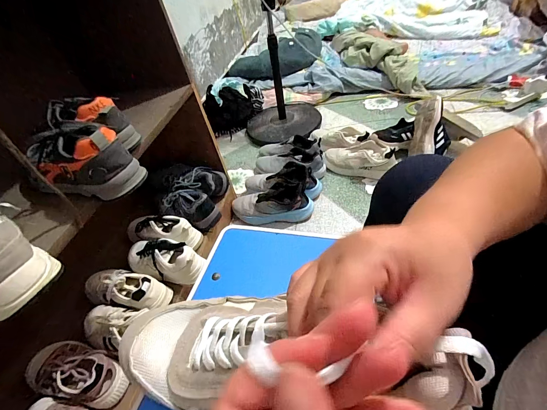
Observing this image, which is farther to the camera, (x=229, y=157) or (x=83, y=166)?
(x=229, y=157)

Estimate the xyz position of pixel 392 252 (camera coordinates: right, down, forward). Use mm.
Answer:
(60, 24, 144)

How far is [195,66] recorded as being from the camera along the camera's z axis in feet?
4.844

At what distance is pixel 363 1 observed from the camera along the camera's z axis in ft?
5.917

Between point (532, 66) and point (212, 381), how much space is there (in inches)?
64.66

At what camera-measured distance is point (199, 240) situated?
86.4 cm

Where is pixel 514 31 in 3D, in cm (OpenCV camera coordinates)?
(122.2, -88.2, 144.5)

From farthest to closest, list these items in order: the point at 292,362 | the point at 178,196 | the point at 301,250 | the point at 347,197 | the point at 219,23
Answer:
the point at 219,23 → the point at 347,197 → the point at 178,196 → the point at 301,250 → the point at 292,362

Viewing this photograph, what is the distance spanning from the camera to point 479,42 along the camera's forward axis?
1468mm

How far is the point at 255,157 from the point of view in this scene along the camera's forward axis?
1271mm

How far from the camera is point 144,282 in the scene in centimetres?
65.7

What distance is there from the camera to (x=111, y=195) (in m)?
0.465

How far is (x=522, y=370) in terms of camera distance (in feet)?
0.844

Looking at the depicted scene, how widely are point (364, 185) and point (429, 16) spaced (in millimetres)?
1498

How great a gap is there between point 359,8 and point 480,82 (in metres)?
0.953

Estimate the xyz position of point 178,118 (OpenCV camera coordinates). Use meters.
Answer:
(-0.276, -0.250, 0.828)

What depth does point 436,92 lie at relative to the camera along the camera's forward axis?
1.312 m

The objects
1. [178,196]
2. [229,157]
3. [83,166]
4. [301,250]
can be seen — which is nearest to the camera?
[301,250]

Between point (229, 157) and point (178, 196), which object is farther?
point (229, 157)

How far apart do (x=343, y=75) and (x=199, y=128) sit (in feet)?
3.113

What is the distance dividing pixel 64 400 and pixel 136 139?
535 mm

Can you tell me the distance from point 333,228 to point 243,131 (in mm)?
803

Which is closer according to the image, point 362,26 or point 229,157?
point 229,157
